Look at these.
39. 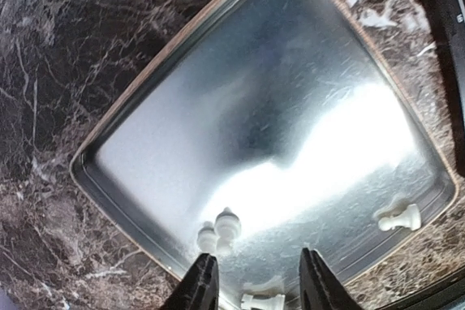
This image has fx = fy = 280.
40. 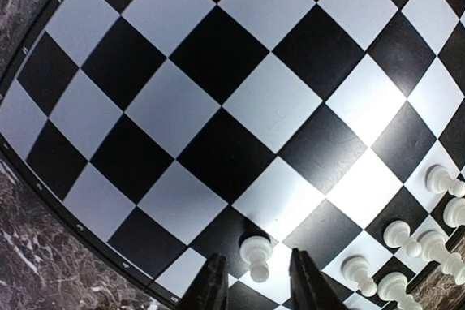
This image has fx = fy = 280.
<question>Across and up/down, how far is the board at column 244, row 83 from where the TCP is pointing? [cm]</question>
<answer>Left 0.6 centimeters; up 5.2 centimeters</answer>
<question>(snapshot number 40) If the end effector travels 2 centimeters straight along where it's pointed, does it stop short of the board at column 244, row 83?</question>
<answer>Yep</answer>
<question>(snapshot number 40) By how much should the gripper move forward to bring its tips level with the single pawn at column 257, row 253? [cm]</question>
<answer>About 2.1 centimeters</answer>
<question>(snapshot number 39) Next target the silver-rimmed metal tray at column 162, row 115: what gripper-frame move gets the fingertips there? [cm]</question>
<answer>Left 5.0 centimeters; up 3.0 centimeters; forward 6.5 centimeters</answer>
